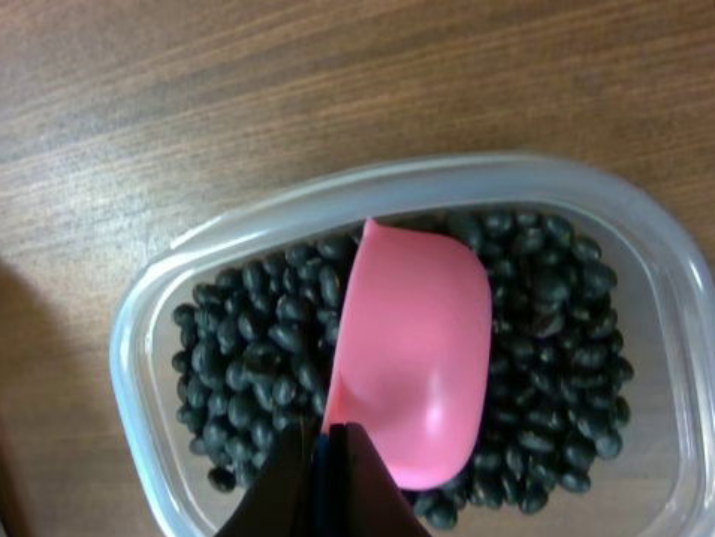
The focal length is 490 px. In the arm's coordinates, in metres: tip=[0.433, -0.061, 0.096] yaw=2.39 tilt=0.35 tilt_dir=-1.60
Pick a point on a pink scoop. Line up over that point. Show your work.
Pink scoop: at (412, 356)
Where the gripper would land: (343, 407)
Gap right in the picture ≈ 0.015 m
Gap up in the picture ≈ 0.011 m
Picture right, in the arm's axes = (cos(yaw), sin(yaw)) = (cos(2.39), sin(2.39)) = (-0.731, 0.683)
Picture up, in the arm's axes = (-sin(yaw), cos(yaw)) = (-0.683, -0.731)
Move = gap right × picture right + gap up × picture up = 0.015 × (-0.731, 0.683) + 0.011 × (-0.683, -0.731) = (-0.018, 0.002) m
New position = tip + move = (0.433, -0.061) + (-0.018, 0.002) = (0.415, -0.059) m
Length of the move = √((-0.018)² + 0.002²) = 0.018 m
Already lined up (within 0.02 m)? 0.018 < 0.02, so yes
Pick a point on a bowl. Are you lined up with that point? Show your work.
Bowl: at (651, 491)
Where the gripper would land: (343, 407)
Gap right in the picture ≈ 0.100 m
Gap up in the picture ≈ -0.064 m
Picture right, in the arm's axes = (cos(yaw), sin(yaw)) = (cos(2.39), sin(2.39)) = (-0.731, 0.683)
Picture up, in the arm's axes = (-sin(yaw), cos(yaw)) = (-0.683, -0.731)
Move = gap right × picture right + gap up × picture up = 0.100 × (-0.731, 0.683) + (-0.064) × (-0.683, -0.731) = (-0.029, 0.115) m
New position = tip + move = (0.433, -0.061) + (-0.029, 0.115) = (0.404, 0.054) m
Length of the move = √((-0.029)² + 0.115²) = 0.119 m
Lined up (within 0.02 m)? 0.119 ≥ 0.02, so no
